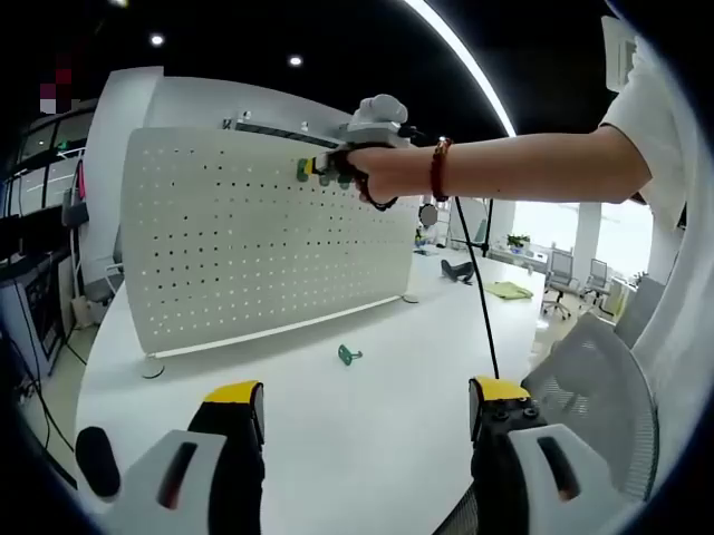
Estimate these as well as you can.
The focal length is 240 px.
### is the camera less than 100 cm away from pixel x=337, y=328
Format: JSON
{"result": true}

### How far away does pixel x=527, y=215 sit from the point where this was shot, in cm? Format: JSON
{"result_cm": 442.2}

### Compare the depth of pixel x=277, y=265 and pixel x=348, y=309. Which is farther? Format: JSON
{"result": "pixel x=348, y=309"}

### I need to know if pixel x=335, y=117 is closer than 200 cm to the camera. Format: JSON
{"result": false}

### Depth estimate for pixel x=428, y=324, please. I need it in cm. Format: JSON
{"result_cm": 56.4}

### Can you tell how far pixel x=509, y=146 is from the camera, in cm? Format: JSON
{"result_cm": 15.3}

